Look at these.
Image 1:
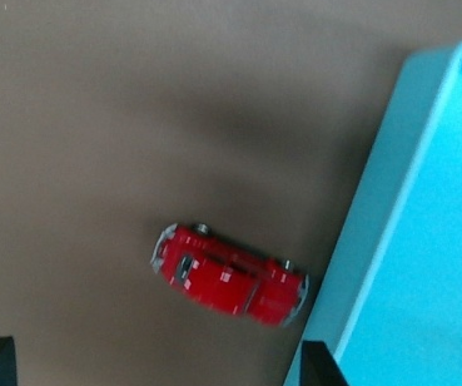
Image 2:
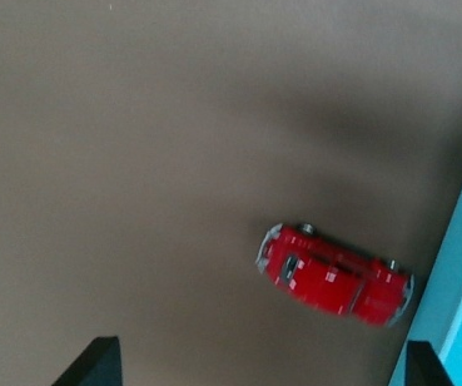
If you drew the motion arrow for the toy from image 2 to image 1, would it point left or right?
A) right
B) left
B
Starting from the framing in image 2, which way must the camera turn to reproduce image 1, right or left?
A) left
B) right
B
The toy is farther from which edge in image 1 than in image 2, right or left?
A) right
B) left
A
